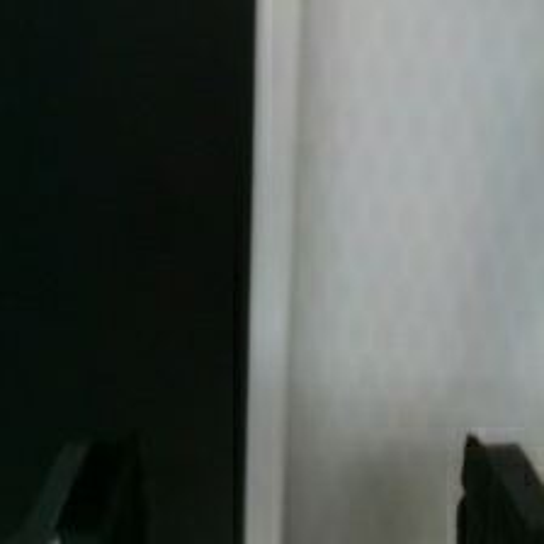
For this image, determine the depth of the spot at <336, 229>. Give it in metres. Digits only.
=> 0.095
Kindly provide the distance between the spot at <377, 231> and the spot at <336, 156>. Give it in metres. Digits only.
=> 0.015
What depth does the camera see the spot at <343, 103> at, in metres? Digits only.
=> 0.091
what depth is the spot at <377, 231> at
Give it in metres. Digits only.
=> 0.094
Is the spot at <336, 156> nearer than 0.06 metres to the camera or not? Write 1 for yes and 0 for no.
=> 0
